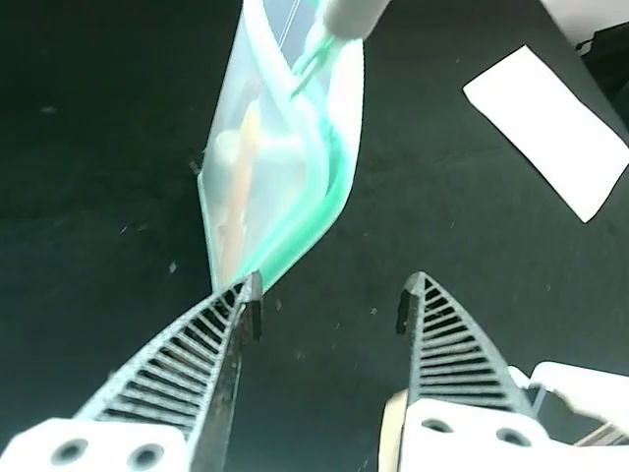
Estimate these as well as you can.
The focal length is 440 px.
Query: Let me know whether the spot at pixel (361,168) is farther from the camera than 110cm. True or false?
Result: False.
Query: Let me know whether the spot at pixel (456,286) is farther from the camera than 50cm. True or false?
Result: False.
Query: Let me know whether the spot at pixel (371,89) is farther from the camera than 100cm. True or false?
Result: False.
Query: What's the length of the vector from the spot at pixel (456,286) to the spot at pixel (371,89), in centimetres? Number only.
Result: 27.5
